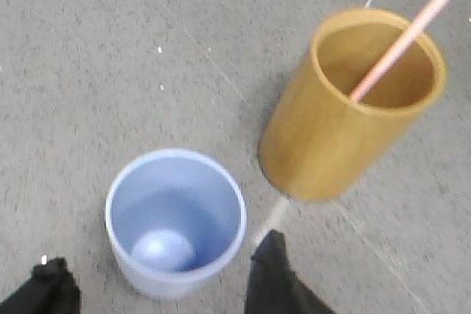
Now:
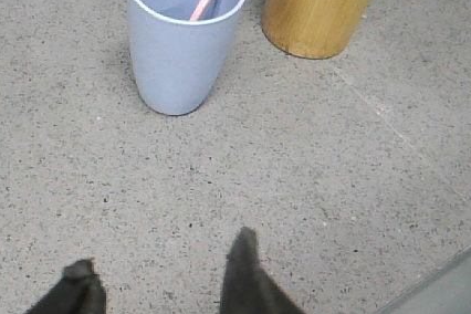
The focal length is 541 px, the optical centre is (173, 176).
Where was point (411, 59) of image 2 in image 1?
[426, 189]
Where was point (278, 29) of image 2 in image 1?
[280, 176]
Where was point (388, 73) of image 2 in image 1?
[401, 213]
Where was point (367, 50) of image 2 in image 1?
[377, 182]
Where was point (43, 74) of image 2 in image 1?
[24, 256]
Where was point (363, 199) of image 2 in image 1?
out of view
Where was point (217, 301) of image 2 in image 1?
out of view
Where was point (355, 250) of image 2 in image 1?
out of view
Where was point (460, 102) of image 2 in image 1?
out of view
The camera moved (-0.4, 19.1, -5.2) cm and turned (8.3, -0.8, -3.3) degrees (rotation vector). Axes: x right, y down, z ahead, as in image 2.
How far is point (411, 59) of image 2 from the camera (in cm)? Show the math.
In image 1: (426, 189)
Lens distortion: small
Without the rotation = (426, 189) rotated by (-8.3, 0.8, 3.3) degrees = (436, 284)
Disparity in y = 284 - 59 = 225 px
Pixels from centre = 284 - 176 = 108 px
Depth = (focal length * move down - pixels from centre * move ahead) / disparity = (541 * 19.1 - 108 * (-5.2)) / 225 = (10333.1 - (-561.6)) / 225 = 10894.7 / 225 = 48.4 cm
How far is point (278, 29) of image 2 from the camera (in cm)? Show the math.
In image 1: (280, 176)
Lens distortion: small
Without the rotation = (280, 176) rotated by (-8.3, 0.8, 3.3) degrees = (287, 262)
Disparity in y = 262 - 29 = 233 px
Pixels from centre = 262 - 176 = 86 px
Depth = (focal length * move down - pixels from centre * move ahead) / disparity = (541 * 19.1 - 86 * (-5.2)) / 233 = (10333.1 - (-447.2)) / 233 = 10780.3 / 233 = 46.3 cm
